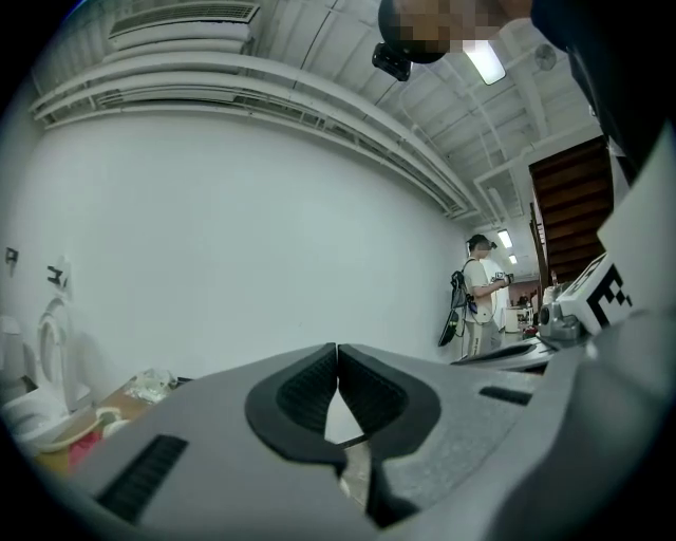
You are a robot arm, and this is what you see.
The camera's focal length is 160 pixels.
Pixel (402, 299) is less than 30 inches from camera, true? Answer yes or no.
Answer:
No.
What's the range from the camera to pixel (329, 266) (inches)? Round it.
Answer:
42 inches.
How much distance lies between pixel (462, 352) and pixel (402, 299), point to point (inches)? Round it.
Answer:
63 inches.
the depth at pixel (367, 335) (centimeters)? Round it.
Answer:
111 centimeters.
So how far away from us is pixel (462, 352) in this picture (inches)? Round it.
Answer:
71 inches.
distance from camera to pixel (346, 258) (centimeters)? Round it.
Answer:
116 centimeters.
